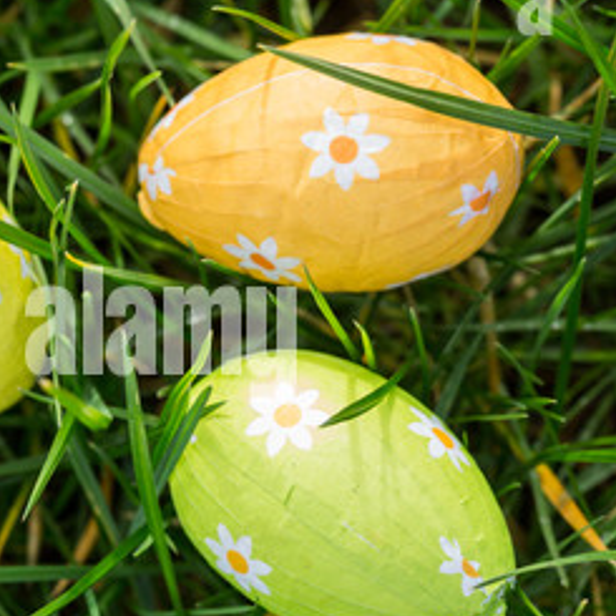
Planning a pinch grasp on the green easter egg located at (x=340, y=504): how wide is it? 38 mm
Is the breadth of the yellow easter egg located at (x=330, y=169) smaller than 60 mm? yes
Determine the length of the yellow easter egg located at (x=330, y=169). 58 mm
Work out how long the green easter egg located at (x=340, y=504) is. 56 mm
